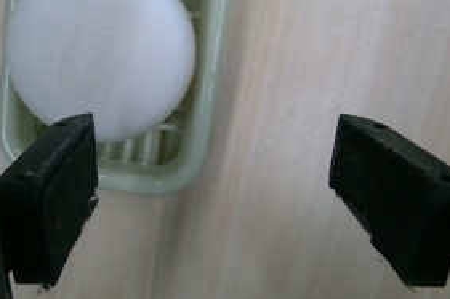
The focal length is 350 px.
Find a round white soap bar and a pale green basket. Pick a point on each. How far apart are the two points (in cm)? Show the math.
Round white soap bar: pixel (100, 51), depth ≈ 11.3 cm
Pale green basket: pixel (149, 165), depth ≈ 14.9 cm
Difference across the image ≈ 4.4 cm
Depth difference = 14.9 − 11.3 = 3.6 cm
Distance = √(difference across the image² + depth difference²) = √(4.4² + 3.6²) = 5.7 cm
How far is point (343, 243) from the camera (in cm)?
17.4
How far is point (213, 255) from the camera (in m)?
0.176
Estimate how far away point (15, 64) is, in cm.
11.6
